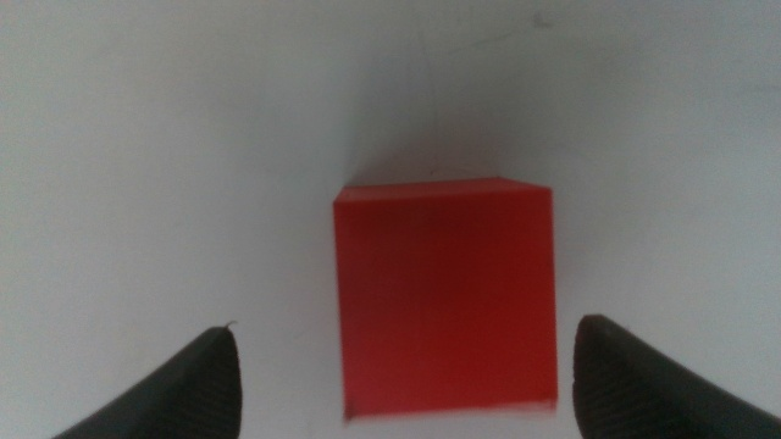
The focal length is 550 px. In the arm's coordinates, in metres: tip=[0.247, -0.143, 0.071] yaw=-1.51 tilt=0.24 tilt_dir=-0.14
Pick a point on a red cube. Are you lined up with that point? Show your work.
Red cube: at (446, 293)
Going straight down, the gripper lands at: (412, 347)
Error right in the image ≈ 0.009 m
Error up in the image ≈ 0.011 m
Image right, in the arm's axes = (cos(yaw), sin(yaw)) = (cos(-1.51), sin(-1.51)) = (0.061, -0.998)
Image up, in the arm's axes = (-sin(yaw), cos(yaw)) = (0.998, 0.061)
Move = error right × image right + error up × image up = 0.009 × (0.061, -0.998) + 0.011 × (0.998, 0.061) = (0.012, -0.008) m
Goal = tip + move = (0.247, -0.143) + (0.012, -0.008) = (0.259, -0.151) m
Length of the move = √(0.012² + (-0.008)²) = 0.014 m
Lined up (within 0.02 m)? 0.014 < 0.02, so yes
